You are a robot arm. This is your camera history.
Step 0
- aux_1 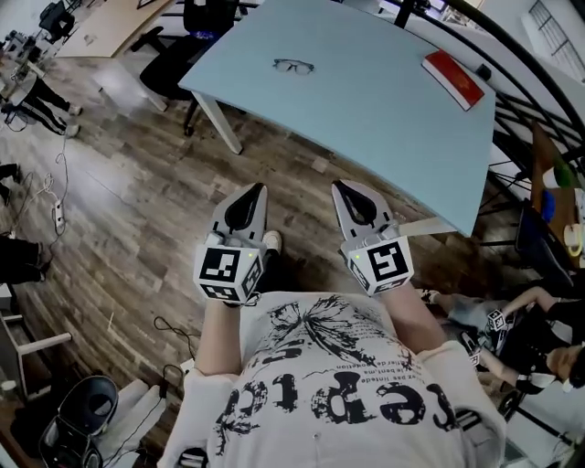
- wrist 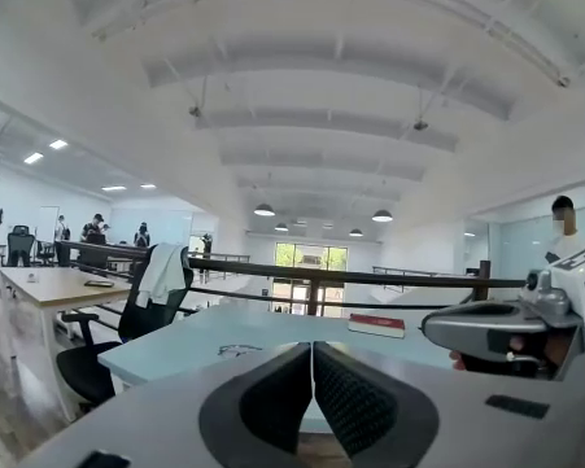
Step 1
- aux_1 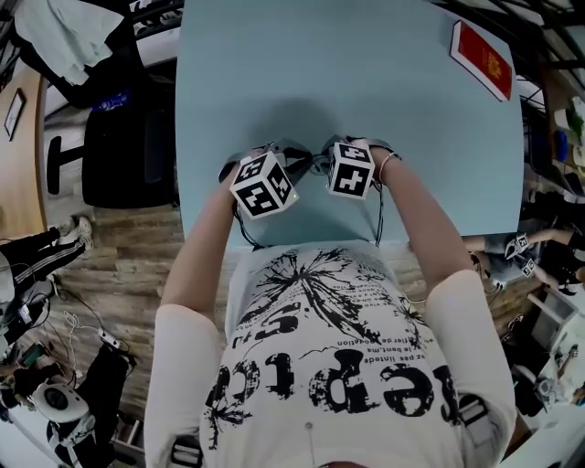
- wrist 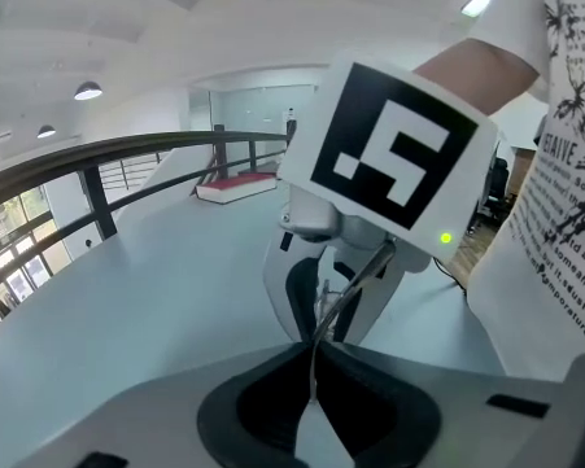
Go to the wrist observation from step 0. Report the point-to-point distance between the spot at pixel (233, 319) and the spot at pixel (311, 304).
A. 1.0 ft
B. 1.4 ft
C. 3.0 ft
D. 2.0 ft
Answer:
D
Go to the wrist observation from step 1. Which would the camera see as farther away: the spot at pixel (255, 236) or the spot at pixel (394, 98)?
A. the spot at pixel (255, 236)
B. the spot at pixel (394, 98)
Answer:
A
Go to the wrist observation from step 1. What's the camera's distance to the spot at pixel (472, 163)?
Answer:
0.2 ft
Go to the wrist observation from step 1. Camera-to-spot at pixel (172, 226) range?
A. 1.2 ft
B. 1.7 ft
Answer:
B
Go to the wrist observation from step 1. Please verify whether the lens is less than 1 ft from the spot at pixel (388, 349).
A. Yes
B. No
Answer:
A
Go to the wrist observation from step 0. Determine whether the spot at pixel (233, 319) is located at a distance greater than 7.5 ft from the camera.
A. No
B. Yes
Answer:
A
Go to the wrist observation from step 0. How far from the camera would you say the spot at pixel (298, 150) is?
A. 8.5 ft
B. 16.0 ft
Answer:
B
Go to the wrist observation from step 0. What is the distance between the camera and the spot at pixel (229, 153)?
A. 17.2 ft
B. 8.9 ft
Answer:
A
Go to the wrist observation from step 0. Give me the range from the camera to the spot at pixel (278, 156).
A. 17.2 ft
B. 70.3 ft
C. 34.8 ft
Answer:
A
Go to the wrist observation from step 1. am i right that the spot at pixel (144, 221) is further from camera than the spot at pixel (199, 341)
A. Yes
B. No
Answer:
A
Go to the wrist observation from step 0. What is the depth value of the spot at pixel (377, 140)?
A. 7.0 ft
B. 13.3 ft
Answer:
B
